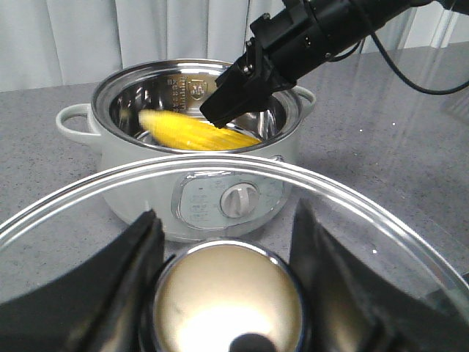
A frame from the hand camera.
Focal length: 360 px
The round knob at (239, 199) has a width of 3.9 centimetres.
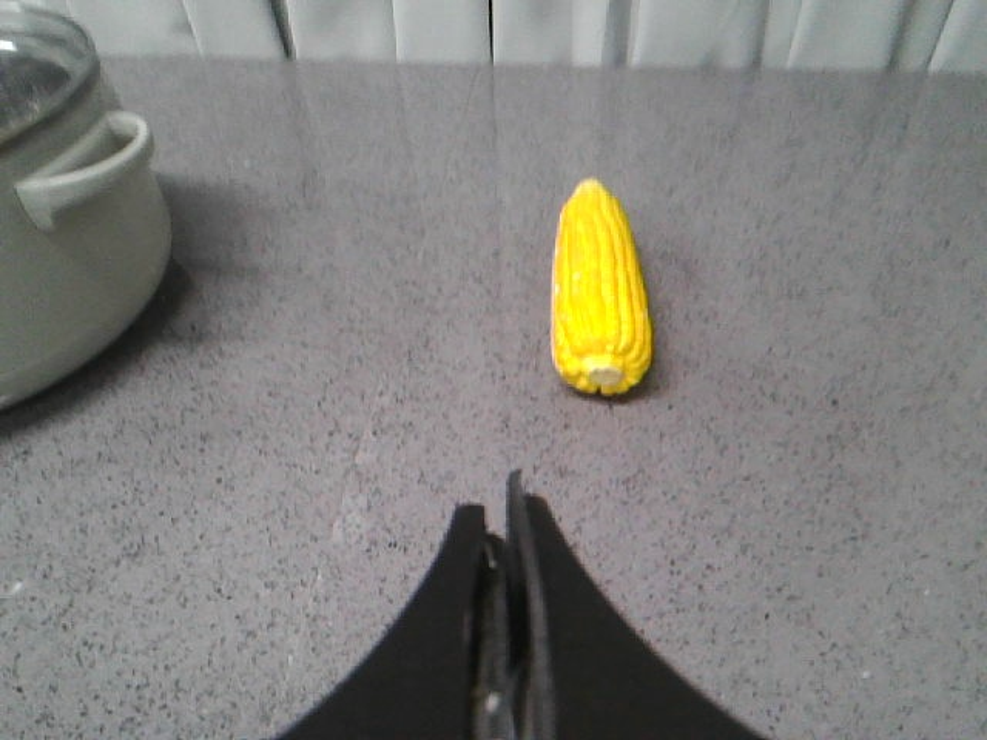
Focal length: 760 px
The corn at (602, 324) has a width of 4.8 centimetres.
